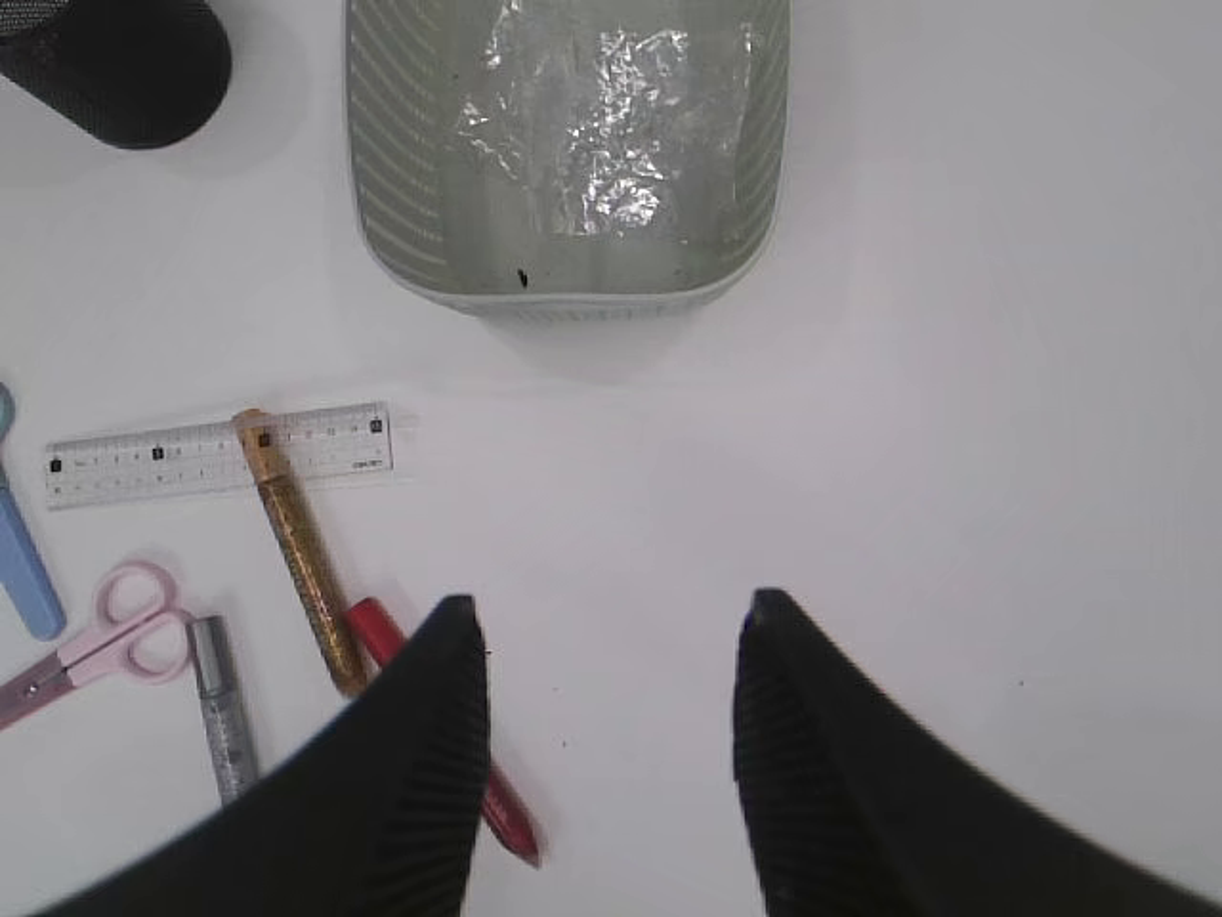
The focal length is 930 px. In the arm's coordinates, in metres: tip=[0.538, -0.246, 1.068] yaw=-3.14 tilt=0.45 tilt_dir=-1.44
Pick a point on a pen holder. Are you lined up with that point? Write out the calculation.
Pen holder: pixel (134, 71)
Spot straight below the gripper: (634, 495)
Error right in the picture ≈ -0.198 m
Error up in the picture ≈ 0.170 m
Picture right, in the arm's axes = (cos(yaw), sin(yaw)) = (cos(-3.14), sin(-3.14)) = (-1.000, -0.002)
Picture up, in the arm's axes = (-sin(yaw), cos(yaw)) = (0.002, -1.000)
Move = error right × picture right + error up × picture up = -0.198 × (-1.000, -0.002) + 0.170 × (0.002, -1.000) = (0.198, -0.170) m
Target = tip + move = (0.538, -0.246) + (0.198, -0.170) = (0.736, -0.416) m
Distance to move = √(0.198² + (-0.170)²) = 0.261 m
Lined up (within 0.02 m)? 0.261 ≥ 0.02, so no
